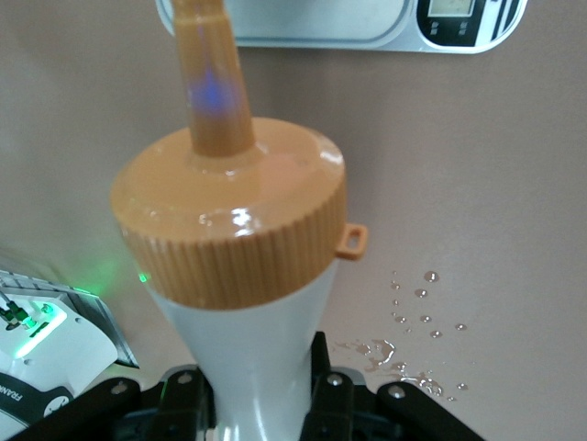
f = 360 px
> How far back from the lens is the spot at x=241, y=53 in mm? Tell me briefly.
The camera is 250 mm from the spot at x=241, y=53.
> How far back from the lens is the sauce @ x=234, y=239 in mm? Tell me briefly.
The camera is 64 mm from the sauce @ x=234, y=239.
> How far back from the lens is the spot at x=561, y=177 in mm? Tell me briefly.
The camera is 238 mm from the spot at x=561, y=177.
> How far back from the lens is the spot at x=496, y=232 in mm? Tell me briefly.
The camera is 275 mm from the spot at x=496, y=232.
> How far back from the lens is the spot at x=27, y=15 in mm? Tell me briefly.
The camera is 279 mm from the spot at x=27, y=15.
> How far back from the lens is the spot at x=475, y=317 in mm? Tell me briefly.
The camera is 332 mm from the spot at x=475, y=317.
